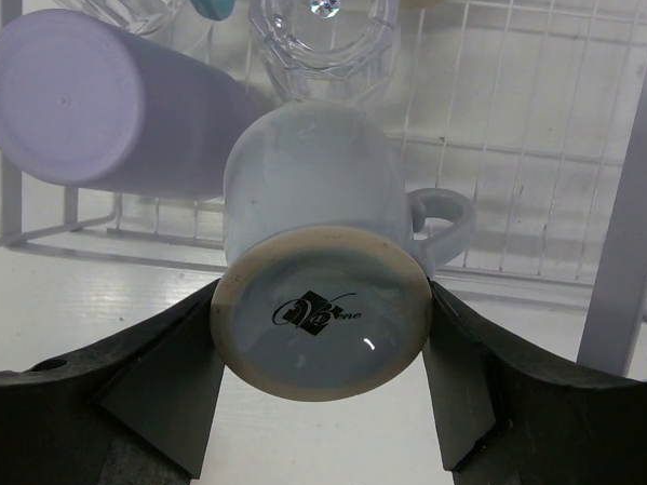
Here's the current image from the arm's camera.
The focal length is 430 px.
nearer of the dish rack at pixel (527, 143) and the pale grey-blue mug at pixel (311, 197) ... The pale grey-blue mug
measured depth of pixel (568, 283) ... 33 centimetres
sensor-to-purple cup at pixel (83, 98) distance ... 15 centimetres
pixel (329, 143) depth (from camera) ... 14 centimetres
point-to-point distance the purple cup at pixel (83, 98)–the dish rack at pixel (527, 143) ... 29 centimetres
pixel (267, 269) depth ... 11 centimetres
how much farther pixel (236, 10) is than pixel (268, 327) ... 18 centimetres
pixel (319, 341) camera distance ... 12 centimetres
